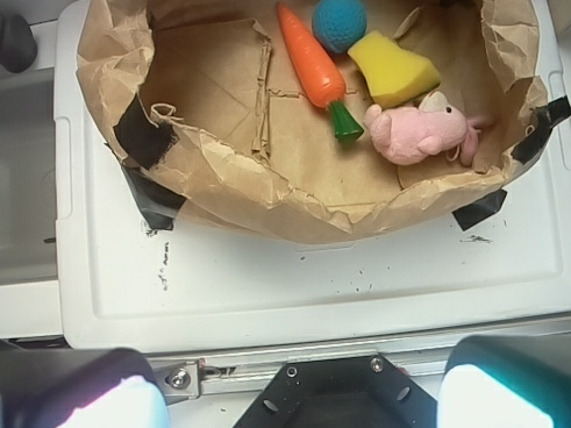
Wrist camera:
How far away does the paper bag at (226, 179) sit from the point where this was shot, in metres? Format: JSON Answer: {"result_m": 0.170}
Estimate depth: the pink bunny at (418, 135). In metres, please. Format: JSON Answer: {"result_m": 0.252}
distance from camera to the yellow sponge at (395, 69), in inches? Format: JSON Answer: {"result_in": 10.3}
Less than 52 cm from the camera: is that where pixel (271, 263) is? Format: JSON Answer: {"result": true}
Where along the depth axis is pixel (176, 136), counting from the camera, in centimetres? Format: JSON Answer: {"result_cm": 17.2}
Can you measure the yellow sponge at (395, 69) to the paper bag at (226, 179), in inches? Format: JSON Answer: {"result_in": 6.3}
